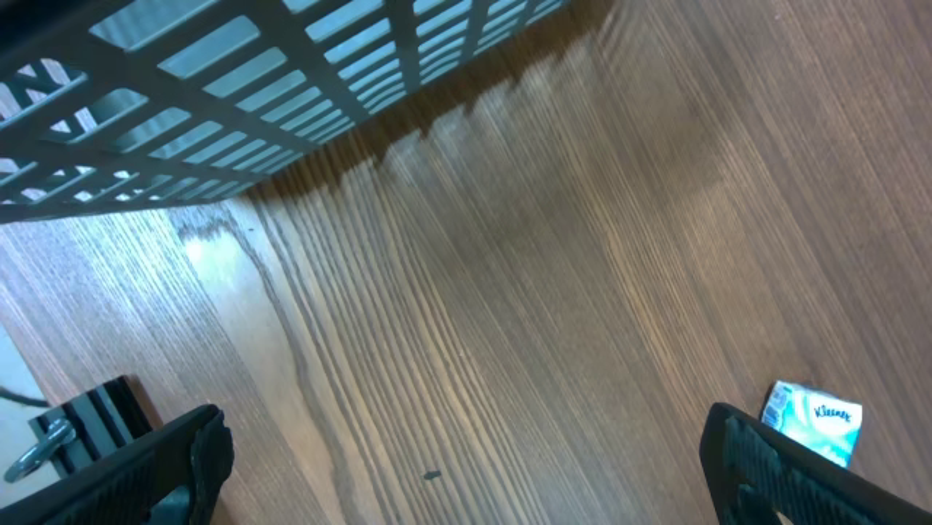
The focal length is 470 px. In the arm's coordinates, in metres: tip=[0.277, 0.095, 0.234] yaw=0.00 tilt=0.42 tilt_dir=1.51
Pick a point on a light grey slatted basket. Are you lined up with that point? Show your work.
Light grey slatted basket: pixel (172, 95)
Spot straight below the gripper: (456, 299)
Error right in the image ≈ -0.084 m
Error up in the image ≈ 0.081 m
Image right, in the arm's axes = (cos(yaw), sin(yaw)) = (cos(0.00), sin(0.00)) = (1.000, 0.000)
Image up, in the arm's axes = (-sin(yaw), cos(yaw)) = (0.000, 1.000)
Move = error right × image right + error up × image up = -0.084 × (1.000, 0.000) + 0.081 × (0.000, 1.000) = (-0.084, 0.081) m
Target = tip + move = (0.277, 0.095) + (-0.084, 0.081) = (0.193, 0.176) m
Distance to move = √((-0.084)² + 0.081²) = 0.117 m
Lined up (within 0.02 m)? 0.117 ≥ 0.02, so no
